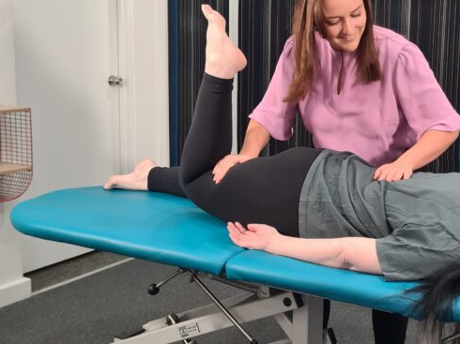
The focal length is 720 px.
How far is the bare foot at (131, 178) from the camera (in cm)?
242.8
